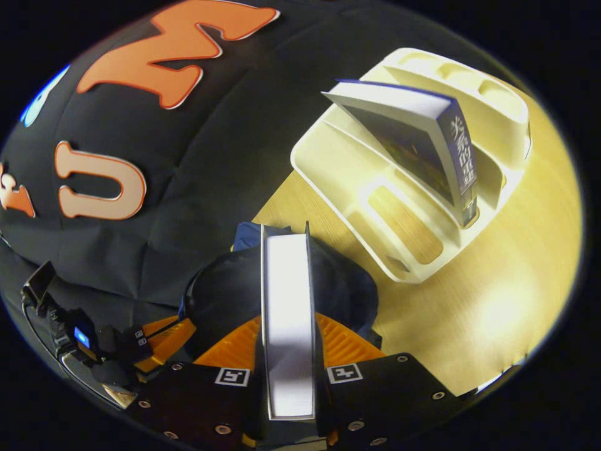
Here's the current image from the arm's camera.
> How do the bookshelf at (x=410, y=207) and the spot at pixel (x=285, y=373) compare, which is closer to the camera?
The spot at pixel (x=285, y=373).
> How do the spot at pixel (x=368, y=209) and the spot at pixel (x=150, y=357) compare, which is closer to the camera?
The spot at pixel (x=150, y=357).
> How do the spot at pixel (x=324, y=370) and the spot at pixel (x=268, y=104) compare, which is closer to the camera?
The spot at pixel (x=324, y=370).
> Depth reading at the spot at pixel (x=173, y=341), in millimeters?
About 156 mm.
